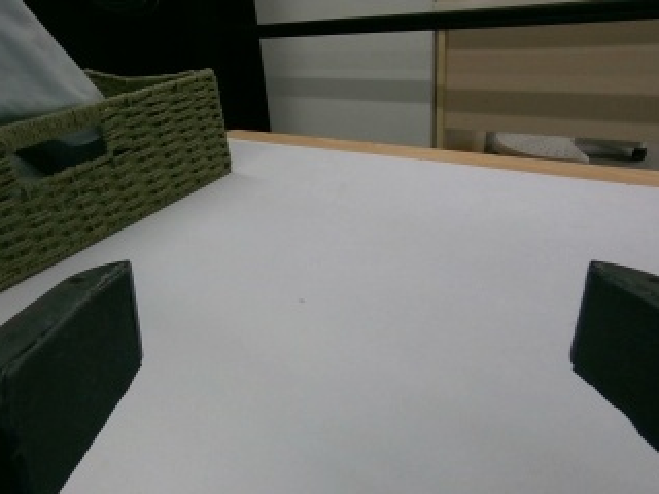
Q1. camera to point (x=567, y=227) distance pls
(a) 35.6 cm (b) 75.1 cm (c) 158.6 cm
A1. (a)

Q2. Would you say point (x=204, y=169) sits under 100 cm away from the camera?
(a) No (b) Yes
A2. (b)

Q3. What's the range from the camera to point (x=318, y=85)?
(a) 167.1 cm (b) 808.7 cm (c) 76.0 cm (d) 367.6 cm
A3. (a)

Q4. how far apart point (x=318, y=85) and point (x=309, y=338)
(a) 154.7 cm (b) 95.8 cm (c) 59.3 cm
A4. (a)

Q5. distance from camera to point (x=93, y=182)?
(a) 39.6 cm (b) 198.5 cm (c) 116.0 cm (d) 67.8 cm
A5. (a)

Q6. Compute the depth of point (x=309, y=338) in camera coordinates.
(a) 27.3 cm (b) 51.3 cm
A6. (a)

